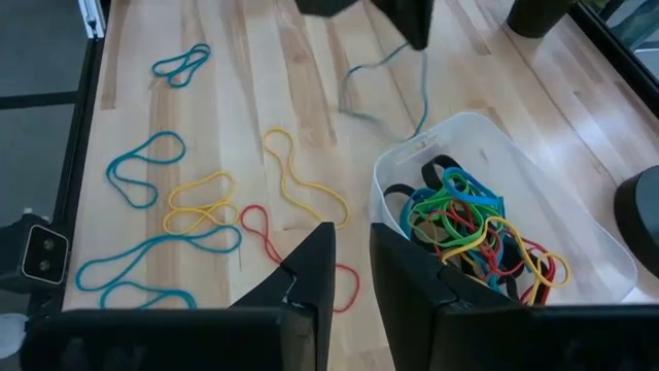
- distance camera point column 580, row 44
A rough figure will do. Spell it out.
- five hundred twenty-five millimetres
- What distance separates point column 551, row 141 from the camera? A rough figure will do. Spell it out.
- four hundred twenty-three millimetres
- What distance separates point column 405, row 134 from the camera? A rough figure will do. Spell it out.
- four hundred seven millimetres
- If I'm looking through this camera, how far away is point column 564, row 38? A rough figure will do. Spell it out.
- five hundred thirty millimetres
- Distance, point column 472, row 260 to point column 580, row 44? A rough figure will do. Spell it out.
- four hundred forty-nine millimetres
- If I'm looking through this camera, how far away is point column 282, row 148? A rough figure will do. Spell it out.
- three hundred eighty-two millimetres
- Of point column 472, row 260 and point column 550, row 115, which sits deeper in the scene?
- point column 550, row 115
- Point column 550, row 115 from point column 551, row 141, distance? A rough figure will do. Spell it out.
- forty-four millimetres
